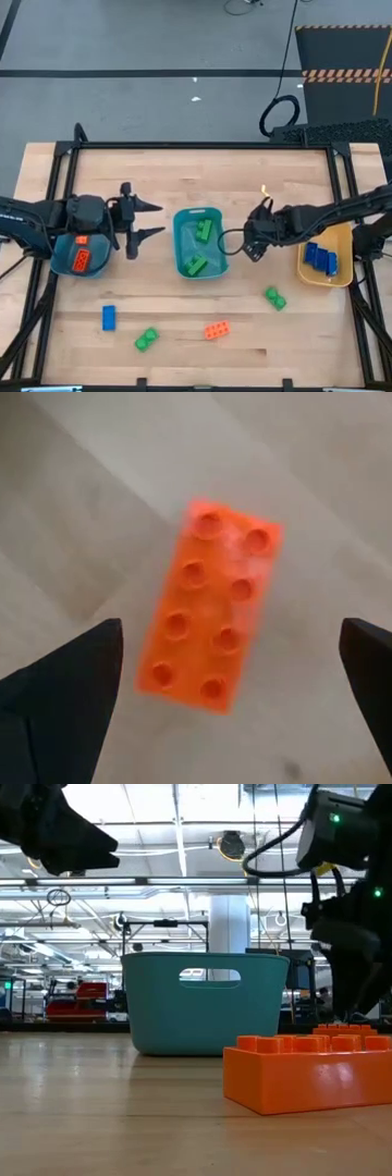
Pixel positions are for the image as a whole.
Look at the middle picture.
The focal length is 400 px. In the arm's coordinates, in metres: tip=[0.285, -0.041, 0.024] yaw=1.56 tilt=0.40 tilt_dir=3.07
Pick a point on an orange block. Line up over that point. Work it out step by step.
Orange block: at (210, 603)
Where the gripper would land: (226, 627)
Offset right in the image ≈ -0.005 m
Offset up in the image ≈ 0.007 m
Image right, in the arm's axes = (cos(yaw), sin(yaw)) = (cos(1.56), sin(1.56)) = (0.011, 1.000)
Image up, in the arm's axes = (-sin(yaw), cos(yaw)) = (-1.000, 0.011)
Move = offset right · image right + offset up · image up = -0.005 · (0.011, 1.000) + 0.007 · (-1.000, 0.011) = (-0.007, -0.005) m
Target = tip + move = (0.285, -0.041) + (-0.007, -0.005) = (0.278, -0.046) m
Distance to move = √((-0.007)² + (-0.005)²) = 0.009 m
Already lined up (within 0.02 m)? 0.009 < 0.02, so yes
